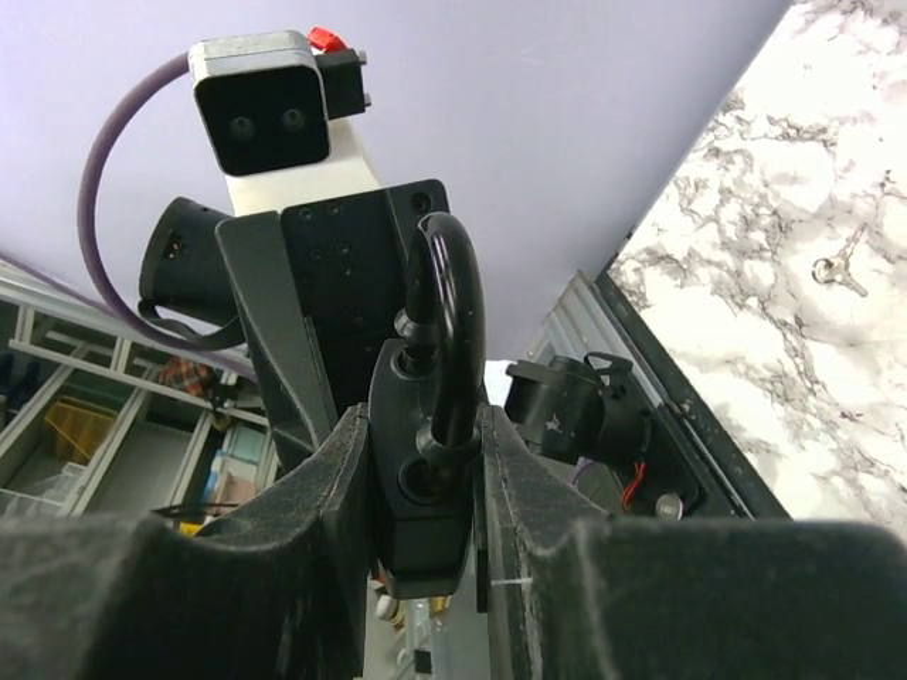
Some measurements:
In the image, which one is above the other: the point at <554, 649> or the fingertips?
In the image, the fingertips are above the point at <554, 649>.
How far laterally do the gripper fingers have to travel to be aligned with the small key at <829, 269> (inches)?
Around 11.4 inches right.
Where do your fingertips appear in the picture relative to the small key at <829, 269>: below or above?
The fingertips appear below the small key at <829, 269> in the picture.
